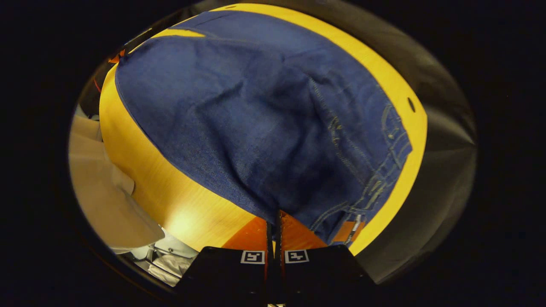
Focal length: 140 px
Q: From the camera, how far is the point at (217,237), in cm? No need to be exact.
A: Roughly 14cm from the viewpoint.
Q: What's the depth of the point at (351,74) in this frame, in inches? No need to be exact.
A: 6in.
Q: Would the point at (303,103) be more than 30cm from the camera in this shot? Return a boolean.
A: False
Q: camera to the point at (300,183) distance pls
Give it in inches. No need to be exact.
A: 6in or so.
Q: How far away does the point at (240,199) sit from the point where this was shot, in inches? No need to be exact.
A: Roughly 5in.
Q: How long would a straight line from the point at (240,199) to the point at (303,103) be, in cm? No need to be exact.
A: My estimate is 13cm.
